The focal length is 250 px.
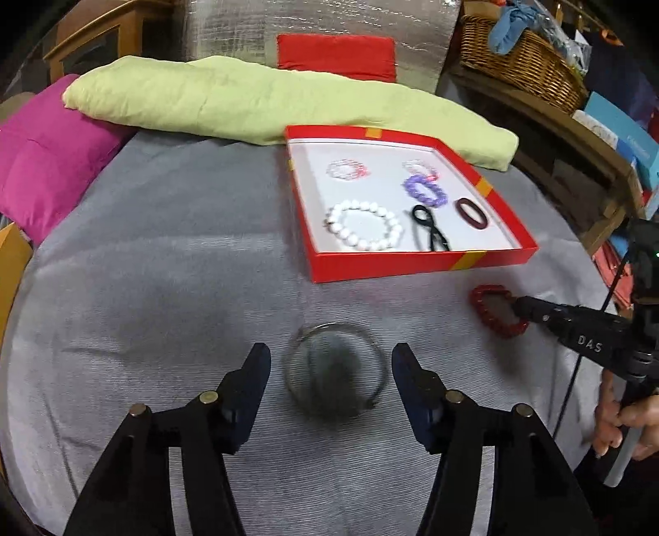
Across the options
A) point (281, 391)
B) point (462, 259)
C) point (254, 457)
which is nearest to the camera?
point (254, 457)

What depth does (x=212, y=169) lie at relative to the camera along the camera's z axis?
0.271m

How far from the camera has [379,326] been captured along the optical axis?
170 mm

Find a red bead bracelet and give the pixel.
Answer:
(496, 309)

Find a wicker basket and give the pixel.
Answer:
(519, 54)

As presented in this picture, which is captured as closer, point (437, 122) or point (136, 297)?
point (136, 297)

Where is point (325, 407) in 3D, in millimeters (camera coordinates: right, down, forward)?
(-2, 72, 134)

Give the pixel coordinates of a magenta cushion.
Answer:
(45, 153)

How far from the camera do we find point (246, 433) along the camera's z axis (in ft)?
0.243

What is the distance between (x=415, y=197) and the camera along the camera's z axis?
10.61 inches

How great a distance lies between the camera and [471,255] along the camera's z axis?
0.639 feet

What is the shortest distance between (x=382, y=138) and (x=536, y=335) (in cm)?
34.9

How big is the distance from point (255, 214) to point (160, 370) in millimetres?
162

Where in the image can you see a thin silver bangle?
(336, 367)

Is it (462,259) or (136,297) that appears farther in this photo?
(462,259)

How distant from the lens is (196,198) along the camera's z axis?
233mm

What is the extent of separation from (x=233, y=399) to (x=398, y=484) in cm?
11.2

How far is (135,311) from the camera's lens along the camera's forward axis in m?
0.148

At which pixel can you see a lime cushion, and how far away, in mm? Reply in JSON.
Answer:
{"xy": [255, 103], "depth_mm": 282}

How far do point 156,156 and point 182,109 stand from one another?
8.3 centimetres

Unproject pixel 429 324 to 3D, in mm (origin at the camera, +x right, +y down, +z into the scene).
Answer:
(75, 31, 175)

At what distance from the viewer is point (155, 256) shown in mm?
181

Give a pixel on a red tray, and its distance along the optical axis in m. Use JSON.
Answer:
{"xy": [420, 264], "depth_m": 0.192}
